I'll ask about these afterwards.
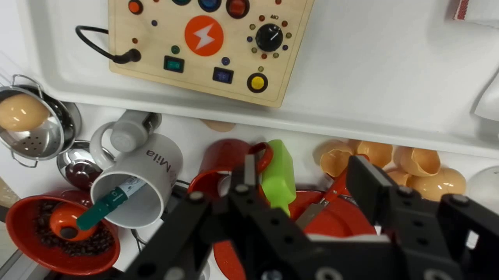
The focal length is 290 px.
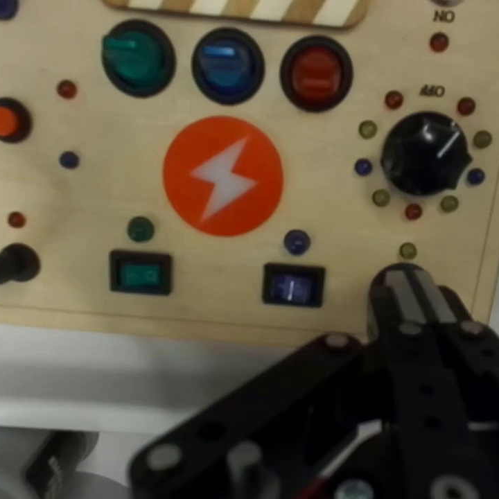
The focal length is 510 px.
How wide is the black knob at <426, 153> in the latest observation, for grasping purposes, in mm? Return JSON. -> {"answer_mm": 26}
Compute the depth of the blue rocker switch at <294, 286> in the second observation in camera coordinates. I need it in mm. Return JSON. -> {"answer_mm": 174}
